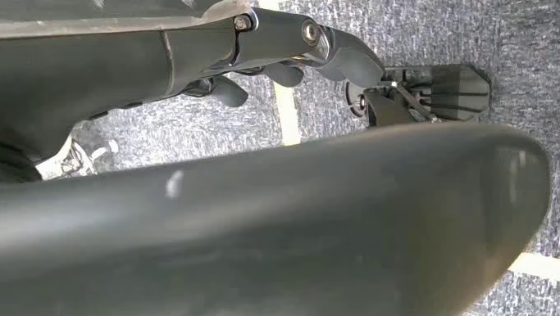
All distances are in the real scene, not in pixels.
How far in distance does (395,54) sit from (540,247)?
42.5cm

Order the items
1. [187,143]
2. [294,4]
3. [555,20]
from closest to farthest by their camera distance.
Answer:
[555,20] → [294,4] → [187,143]

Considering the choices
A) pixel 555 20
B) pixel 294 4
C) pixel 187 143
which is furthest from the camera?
pixel 187 143

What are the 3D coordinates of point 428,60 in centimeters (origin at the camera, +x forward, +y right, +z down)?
(59.5, 24.9, -16.3)

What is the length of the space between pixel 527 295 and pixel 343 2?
0.65 m

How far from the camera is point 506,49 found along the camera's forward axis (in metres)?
0.53

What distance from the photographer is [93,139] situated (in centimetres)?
136.9

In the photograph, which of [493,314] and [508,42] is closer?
[508,42]

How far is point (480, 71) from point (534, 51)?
0.242 ft

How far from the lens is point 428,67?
592 mm

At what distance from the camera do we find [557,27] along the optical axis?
0.49 meters

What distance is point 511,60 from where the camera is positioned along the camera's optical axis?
530 millimetres

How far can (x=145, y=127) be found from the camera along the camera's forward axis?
114.5cm

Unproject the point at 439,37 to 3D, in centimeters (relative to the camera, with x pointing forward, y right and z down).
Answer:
(57.2, 25.7, -19.5)

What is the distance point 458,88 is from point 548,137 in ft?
0.50

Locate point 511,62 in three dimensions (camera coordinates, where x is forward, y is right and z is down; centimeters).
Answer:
(53.2, 34.9, -14.4)

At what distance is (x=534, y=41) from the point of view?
19.97 inches

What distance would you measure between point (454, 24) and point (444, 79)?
3.38 inches

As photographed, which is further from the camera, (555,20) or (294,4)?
(294,4)

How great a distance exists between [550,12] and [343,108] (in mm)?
358

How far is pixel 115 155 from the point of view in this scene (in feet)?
4.34

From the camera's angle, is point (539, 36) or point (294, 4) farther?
point (294, 4)

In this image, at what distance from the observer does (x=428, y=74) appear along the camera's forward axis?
0.59 m
